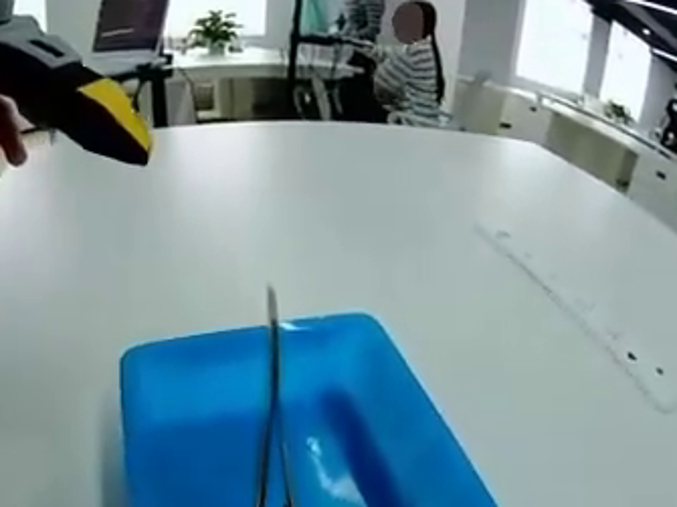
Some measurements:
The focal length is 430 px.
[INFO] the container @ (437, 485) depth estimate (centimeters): 15.0
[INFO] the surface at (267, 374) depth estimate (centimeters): 20.0
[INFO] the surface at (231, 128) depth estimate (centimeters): 73.2
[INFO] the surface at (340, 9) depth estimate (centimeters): 182.5
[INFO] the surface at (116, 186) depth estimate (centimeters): 46.1
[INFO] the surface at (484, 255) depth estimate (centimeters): 41.0
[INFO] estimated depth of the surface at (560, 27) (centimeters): 414.3
